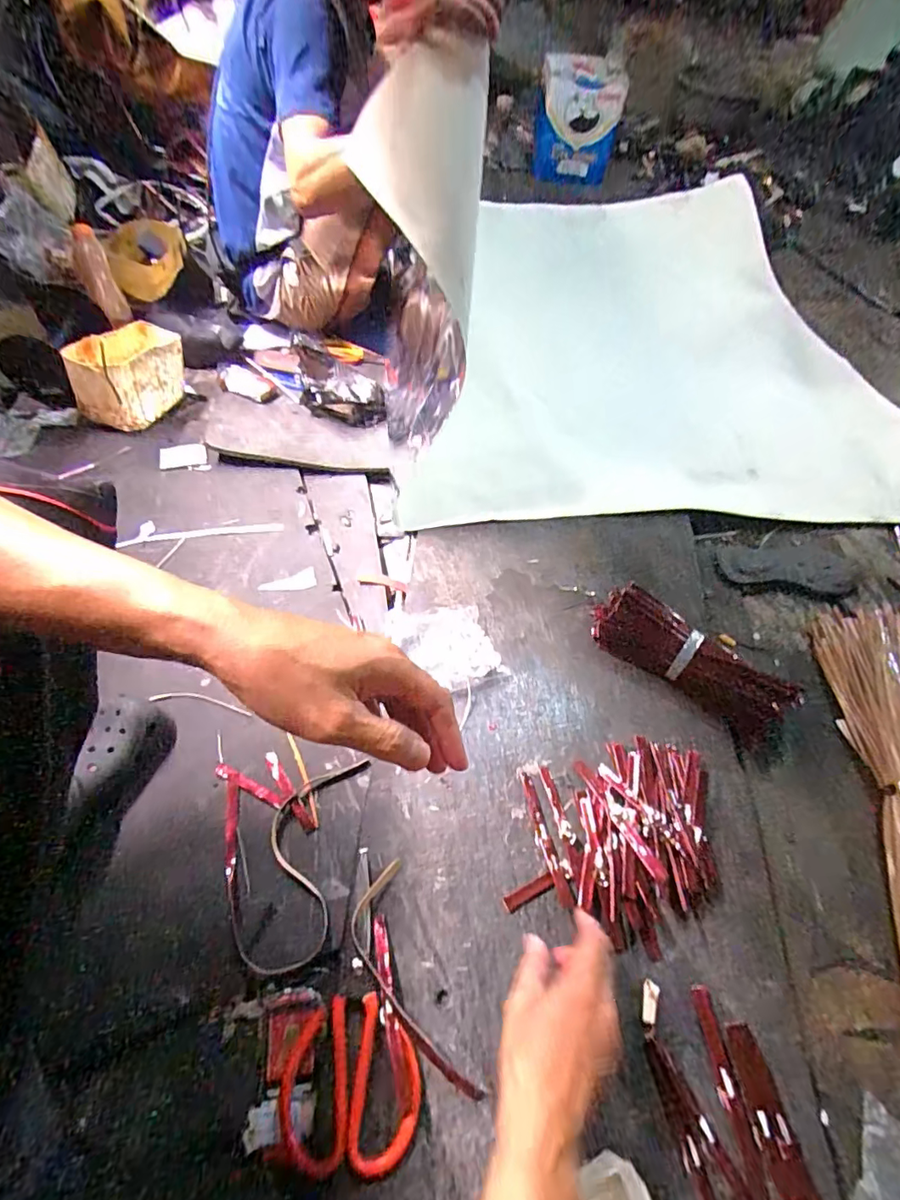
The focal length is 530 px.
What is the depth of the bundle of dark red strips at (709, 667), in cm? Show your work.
Endpoints: (596, 607), (782, 726)
Actual size ≈ 28.3 cm
Size in the image = √((782 - 596)² + (726 - 607)²) = 221 px
Depth = focal length · actual size / size in the image = 530 · 28.3 / 221 = 67.9 cm
